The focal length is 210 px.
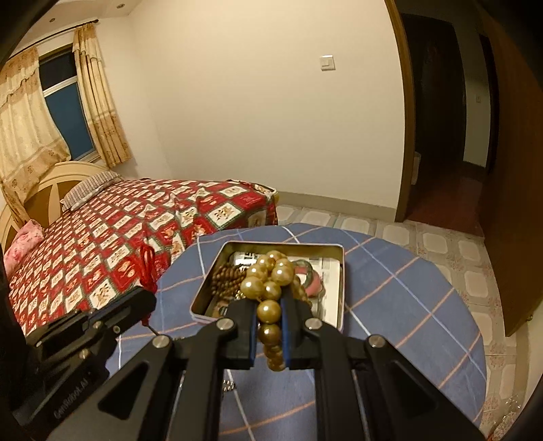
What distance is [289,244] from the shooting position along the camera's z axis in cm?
32.9

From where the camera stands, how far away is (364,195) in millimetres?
1319

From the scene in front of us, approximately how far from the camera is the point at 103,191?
1.319m

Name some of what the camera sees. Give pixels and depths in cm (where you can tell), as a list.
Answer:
- blue checked cloth [407,292]: 24.7 cm
- pink bangle [314,282]
- golden pearl bracelet [270,275]

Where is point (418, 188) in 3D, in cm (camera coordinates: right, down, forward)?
(147.9, -41.5, 156.9)

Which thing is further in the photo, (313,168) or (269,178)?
(269,178)

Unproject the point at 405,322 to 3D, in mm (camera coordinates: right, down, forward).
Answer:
(190, 124, 215)

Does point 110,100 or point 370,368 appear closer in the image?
point 370,368

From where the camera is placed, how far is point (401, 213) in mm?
1229

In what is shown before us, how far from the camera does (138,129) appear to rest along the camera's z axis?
1843mm

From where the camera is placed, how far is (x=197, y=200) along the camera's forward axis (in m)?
0.611

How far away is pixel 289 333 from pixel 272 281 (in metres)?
0.038

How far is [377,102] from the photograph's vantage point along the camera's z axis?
2.928ft

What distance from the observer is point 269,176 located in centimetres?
163.0

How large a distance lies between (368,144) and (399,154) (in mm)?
215

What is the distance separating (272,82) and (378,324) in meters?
1.437

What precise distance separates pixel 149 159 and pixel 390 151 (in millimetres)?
2398

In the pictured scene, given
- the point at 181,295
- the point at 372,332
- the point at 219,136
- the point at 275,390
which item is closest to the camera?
the point at 275,390
